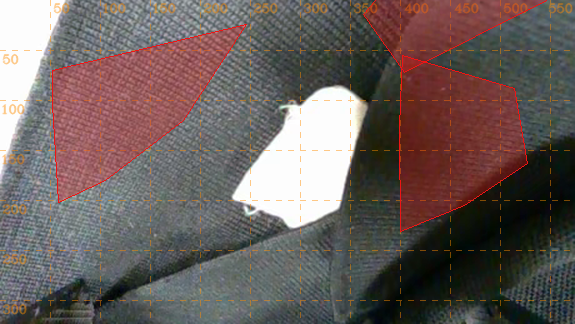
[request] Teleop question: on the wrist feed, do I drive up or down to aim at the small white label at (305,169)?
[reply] Should be up.
